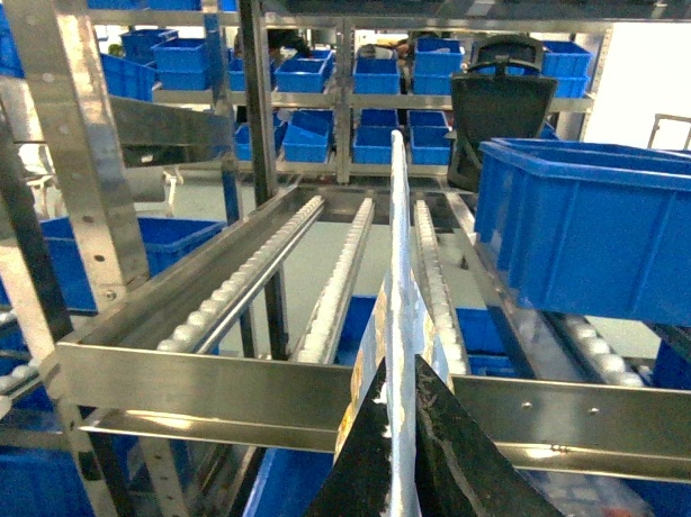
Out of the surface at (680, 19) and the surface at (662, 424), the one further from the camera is the surface at (680, 19).
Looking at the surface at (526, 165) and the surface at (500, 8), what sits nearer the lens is the surface at (526, 165).
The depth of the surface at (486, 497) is 2.4 in.
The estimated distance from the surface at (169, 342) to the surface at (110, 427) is 4.0 in.
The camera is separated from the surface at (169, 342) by 20.0 in.
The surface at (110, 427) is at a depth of 18.6 in.
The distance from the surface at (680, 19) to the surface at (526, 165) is 31.1 in.
